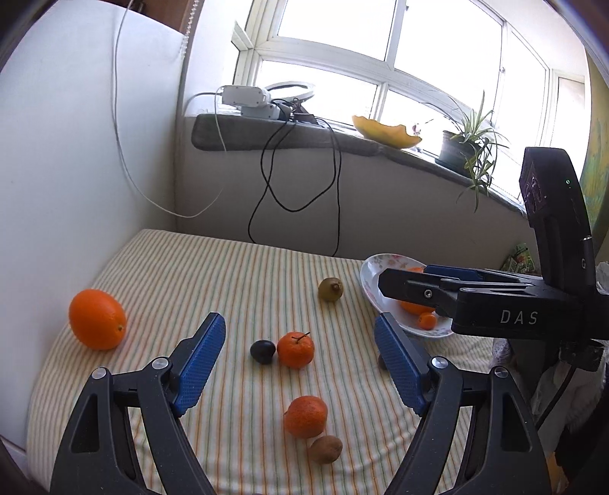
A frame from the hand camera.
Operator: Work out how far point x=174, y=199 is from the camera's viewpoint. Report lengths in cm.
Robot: 50.8
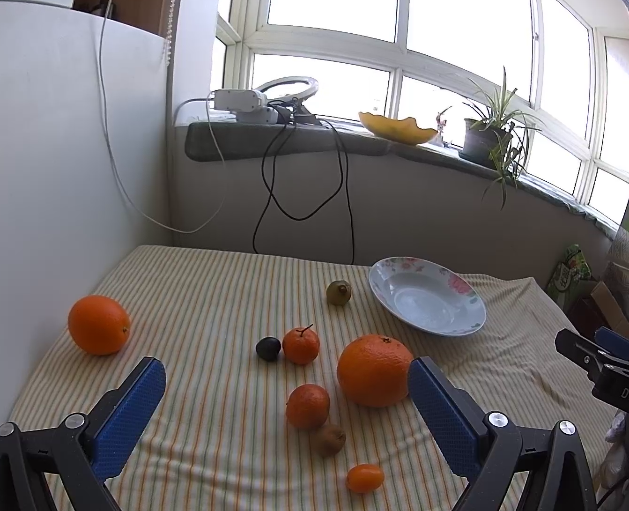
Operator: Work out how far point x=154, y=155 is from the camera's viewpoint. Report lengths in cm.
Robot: 47.8
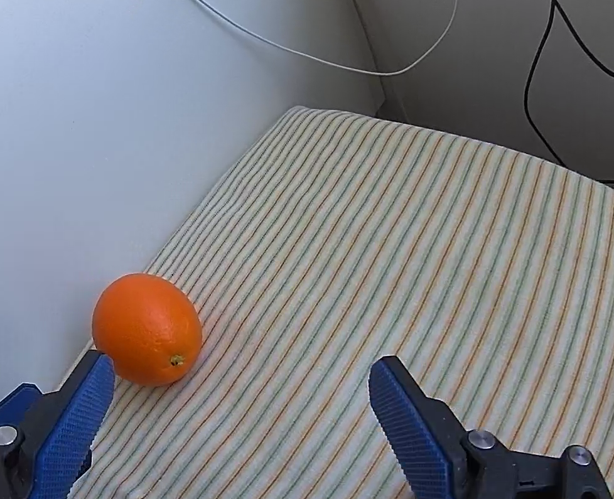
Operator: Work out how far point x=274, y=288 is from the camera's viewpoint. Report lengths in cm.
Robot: 22.7
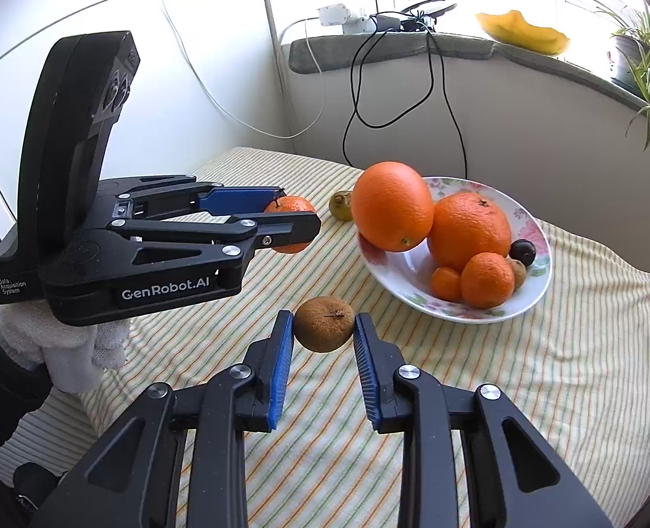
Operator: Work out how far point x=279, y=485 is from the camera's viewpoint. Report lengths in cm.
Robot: 12.4
